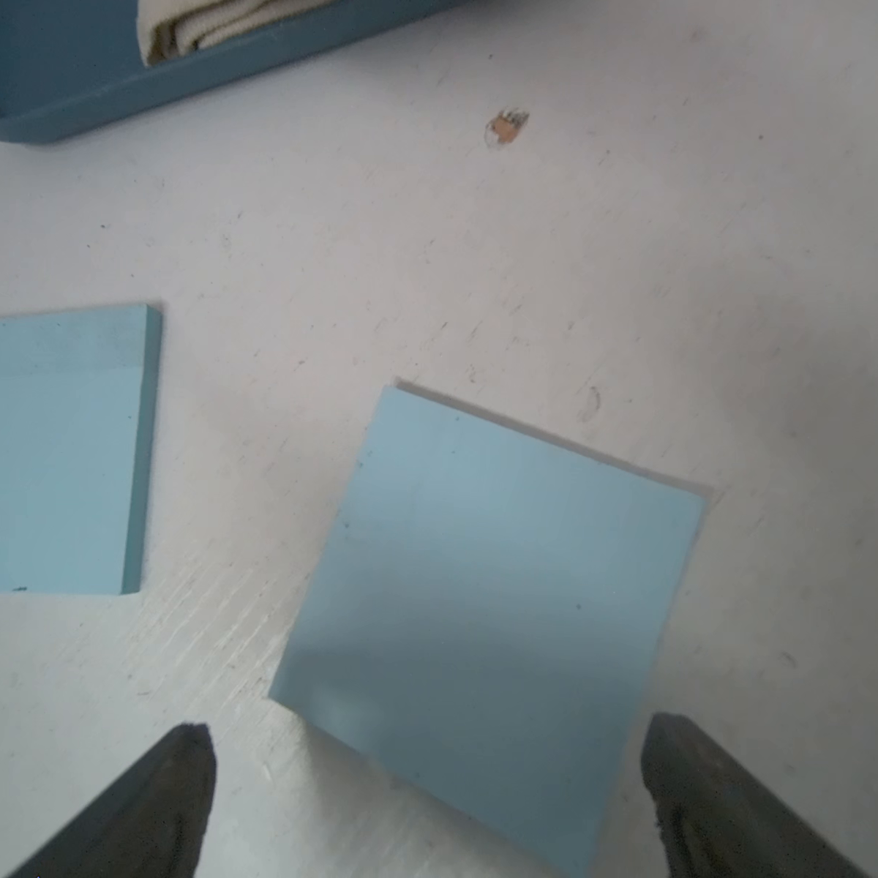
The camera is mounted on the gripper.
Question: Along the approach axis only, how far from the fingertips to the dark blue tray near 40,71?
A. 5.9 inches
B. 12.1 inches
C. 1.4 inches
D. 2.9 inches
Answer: A

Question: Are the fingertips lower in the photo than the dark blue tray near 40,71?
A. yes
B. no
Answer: A

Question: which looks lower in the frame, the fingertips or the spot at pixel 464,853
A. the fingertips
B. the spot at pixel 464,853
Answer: B

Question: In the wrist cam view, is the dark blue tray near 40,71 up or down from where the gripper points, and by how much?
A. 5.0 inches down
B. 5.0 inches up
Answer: B

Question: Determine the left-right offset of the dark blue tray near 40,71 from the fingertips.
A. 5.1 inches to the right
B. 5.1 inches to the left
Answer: B

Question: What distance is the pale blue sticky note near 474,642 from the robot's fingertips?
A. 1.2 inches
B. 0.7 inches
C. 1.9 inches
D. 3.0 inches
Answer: A

